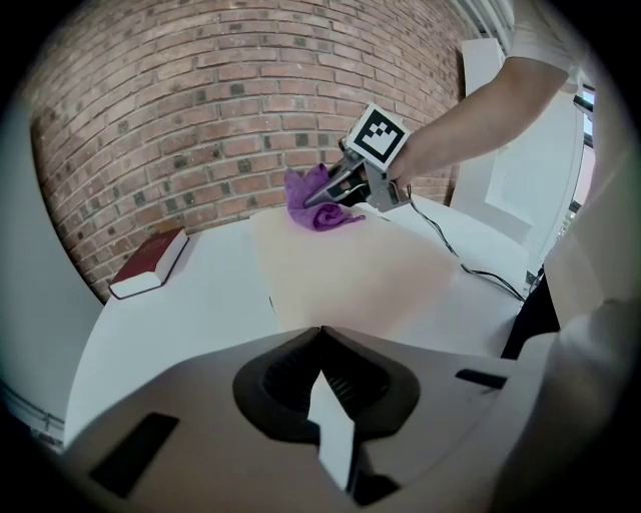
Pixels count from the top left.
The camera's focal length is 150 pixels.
Query: What's the camera's distance to the spot at pixel (187, 181) (inches)?
Result: 13.9
Query: Work out how far the spot at pixel (271, 173) is from the spot at pixel (458, 273). Give it in inches.
Result: 22.6
Query: I wonder if the spot at pixel (256, 185) is further away from the camera than the spot at pixel (246, 143).
Result: Yes
Query: Estimate depth: the spot at pixel (271, 173). Give it in inches.
Result: 18.0
Query: Which sits further from the lens, the spot at pixel (271, 125) or the spot at pixel (458, 273)?
Result: spot at pixel (271, 125)
